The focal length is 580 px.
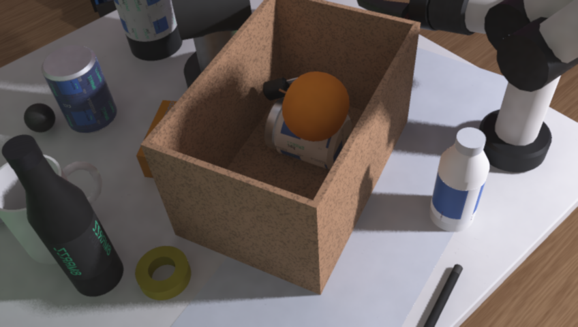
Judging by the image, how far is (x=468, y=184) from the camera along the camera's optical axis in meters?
0.637

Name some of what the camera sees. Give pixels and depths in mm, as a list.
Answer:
- bottle (459, 181): 635 mm
- plug (275, 86): 760 mm

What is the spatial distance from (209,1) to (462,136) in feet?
1.201

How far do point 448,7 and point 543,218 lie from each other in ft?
0.958

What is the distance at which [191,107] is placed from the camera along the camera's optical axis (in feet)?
2.154

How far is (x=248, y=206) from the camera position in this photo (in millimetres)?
591

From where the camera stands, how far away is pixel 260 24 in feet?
2.457

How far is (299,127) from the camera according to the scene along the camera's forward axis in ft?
2.202

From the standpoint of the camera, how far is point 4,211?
63.2 cm

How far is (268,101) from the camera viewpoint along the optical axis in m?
0.849

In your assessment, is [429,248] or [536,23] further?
[429,248]

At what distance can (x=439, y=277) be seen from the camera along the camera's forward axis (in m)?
0.670

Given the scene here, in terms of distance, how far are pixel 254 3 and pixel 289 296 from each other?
1.906 ft

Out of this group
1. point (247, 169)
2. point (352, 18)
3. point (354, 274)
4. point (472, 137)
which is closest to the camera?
point (472, 137)

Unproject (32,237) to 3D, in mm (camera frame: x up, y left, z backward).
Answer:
(-85, 295, -669)

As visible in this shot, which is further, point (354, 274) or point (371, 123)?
point (354, 274)

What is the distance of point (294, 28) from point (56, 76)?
0.324 metres

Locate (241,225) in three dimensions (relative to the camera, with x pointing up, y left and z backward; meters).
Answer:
(-0.067, 0.051, -0.628)
